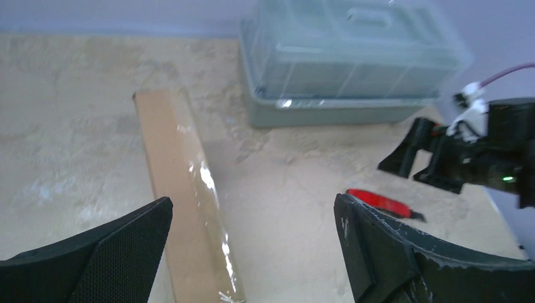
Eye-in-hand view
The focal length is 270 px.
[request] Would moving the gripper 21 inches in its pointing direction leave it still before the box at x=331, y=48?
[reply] no
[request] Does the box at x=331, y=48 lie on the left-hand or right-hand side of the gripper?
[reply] right
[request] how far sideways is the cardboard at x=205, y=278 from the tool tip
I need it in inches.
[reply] left by 2.1
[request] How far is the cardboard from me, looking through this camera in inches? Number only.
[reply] 9.8
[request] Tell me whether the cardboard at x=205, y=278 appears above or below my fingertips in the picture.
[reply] below
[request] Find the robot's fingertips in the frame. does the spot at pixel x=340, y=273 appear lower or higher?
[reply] lower
